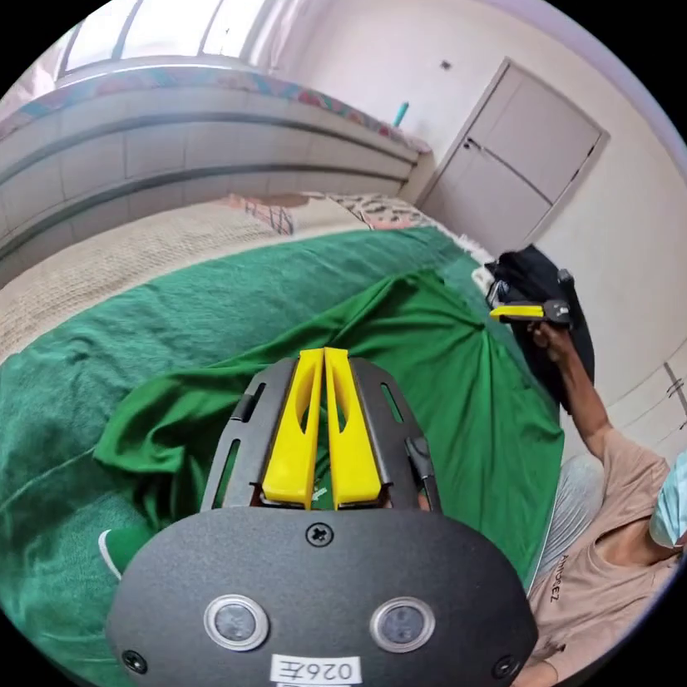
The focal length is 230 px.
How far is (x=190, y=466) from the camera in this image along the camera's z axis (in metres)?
0.182

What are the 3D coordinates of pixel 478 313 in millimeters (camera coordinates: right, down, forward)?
(418, -97, 659)

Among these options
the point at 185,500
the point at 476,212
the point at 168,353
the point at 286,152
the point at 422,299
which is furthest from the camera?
the point at 476,212

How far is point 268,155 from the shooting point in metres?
0.956

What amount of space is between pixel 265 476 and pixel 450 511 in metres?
0.334

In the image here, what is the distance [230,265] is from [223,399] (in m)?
0.236

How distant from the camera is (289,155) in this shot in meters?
1.048

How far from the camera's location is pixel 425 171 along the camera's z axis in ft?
6.931

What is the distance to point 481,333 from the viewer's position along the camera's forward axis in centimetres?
57.6

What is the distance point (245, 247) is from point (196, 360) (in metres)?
0.289

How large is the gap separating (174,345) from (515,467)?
0.629 m

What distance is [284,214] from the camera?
1.868 feet

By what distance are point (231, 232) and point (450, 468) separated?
612 millimetres

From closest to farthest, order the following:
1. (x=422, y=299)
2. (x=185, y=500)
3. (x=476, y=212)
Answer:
(x=185, y=500) < (x=422, y=299) < (x=476, y=212)

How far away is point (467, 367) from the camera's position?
46.1 cm

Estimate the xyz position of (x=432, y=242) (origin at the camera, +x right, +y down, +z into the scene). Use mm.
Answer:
(353, -398, 844)

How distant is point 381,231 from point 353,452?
28.96 inches

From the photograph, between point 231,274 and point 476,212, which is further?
point 476,212

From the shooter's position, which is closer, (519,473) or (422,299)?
(519,473)

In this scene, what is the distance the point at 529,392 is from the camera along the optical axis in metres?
0.523

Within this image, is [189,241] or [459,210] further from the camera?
[459,210]

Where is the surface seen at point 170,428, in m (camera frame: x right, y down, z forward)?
(-0.172, 0.083, 0.183)

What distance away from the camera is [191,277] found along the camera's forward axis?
311 mm
